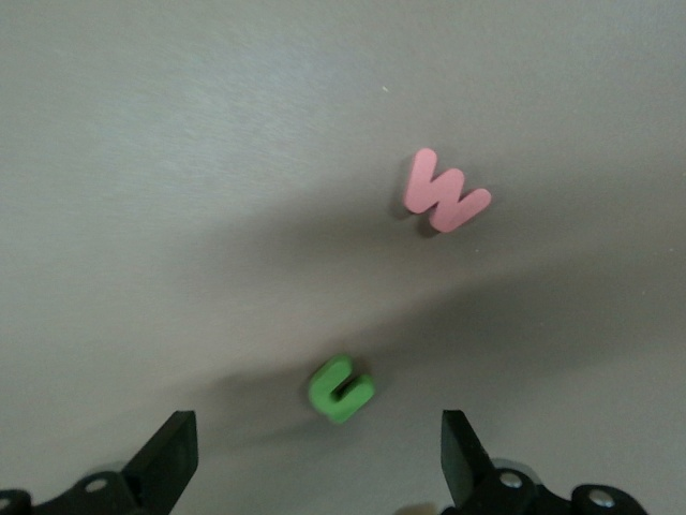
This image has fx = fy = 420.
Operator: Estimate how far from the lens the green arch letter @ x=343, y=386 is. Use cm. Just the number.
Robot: 18.7
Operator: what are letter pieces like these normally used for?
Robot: They're normally used for spelling out words or teaching kids the alphabet.
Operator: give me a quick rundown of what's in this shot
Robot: Two small coloured letter shapes sit on a plain grey surface, with two black gripper fingers at the bottom edge.
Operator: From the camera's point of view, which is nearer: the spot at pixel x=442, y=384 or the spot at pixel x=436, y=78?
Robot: spot at pixel x=436, y=78
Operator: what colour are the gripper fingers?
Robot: black
